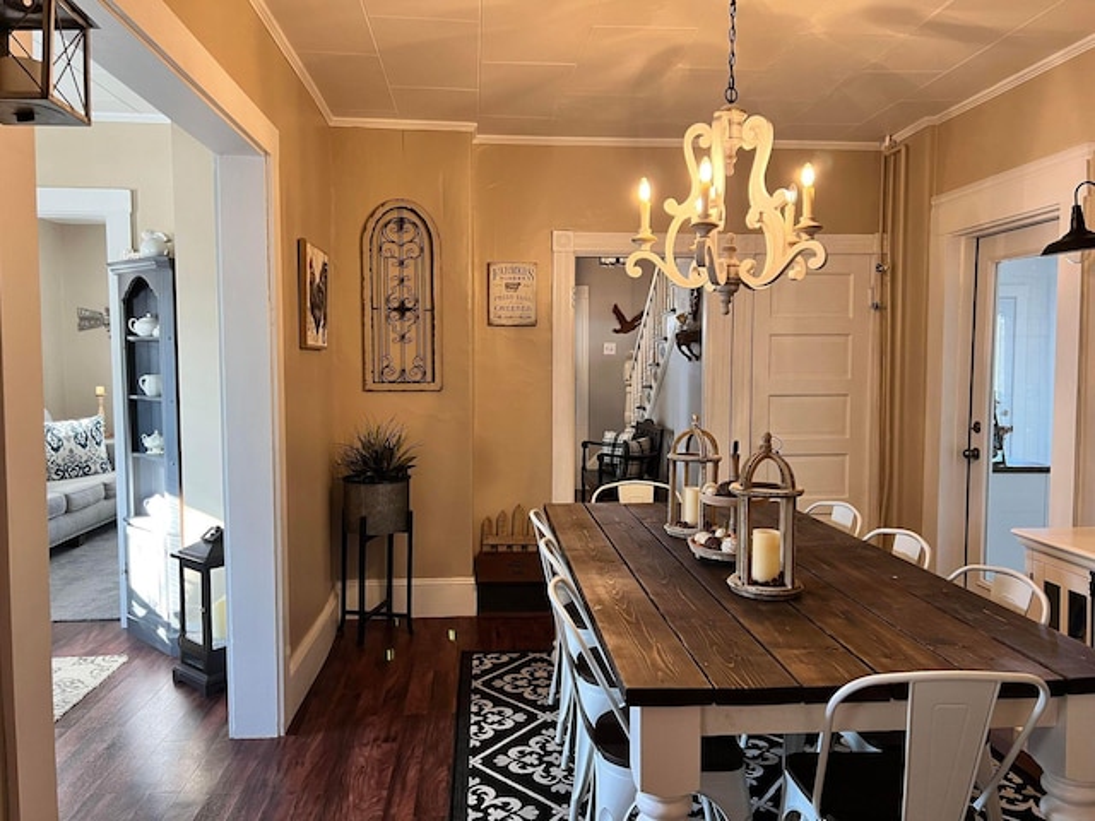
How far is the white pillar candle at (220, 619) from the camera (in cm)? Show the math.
Opposite edges: (219, 598), (220, 647)
Real size ≈ 20.8 cm
Apparent size = sqrt((220 - 219)^2 + (647 - 598)^2) = 49 px
Focal length ≈ 760 px
Depth = focal length * real size / apparent size = 760 * 20.8 / 49 = 322.6 cm
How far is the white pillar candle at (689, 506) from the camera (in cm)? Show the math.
Opposite edges: (691, 485), (689, 526)
Real size ≈ 14.5 cm
Apparent size = sqrt((691 - 689)^2 + (526 - 485)^2) = 41 px
Depth = focal length * real size / apparent size = 760 * 14.5 / 41 = 268.8 cm
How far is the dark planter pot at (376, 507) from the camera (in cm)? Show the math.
Opposite edges: (342, 507), (410, 507)
Real size ≈ 33.1 cm
Apparent size = 410 - 342 = 68 px
Depth = focal length * real size / apparent size = 760 * 33.1 / 68 = 369.9 cm
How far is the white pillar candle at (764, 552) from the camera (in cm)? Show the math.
Opposite edges: (765, 528), (765, 583)
Real size ≈ 14.7 cm
Apparent size = 583 - 528 = 55 px
Depth = focal length * real size / apparent size = 760 * 14.7 / 55 = 203.1 cm
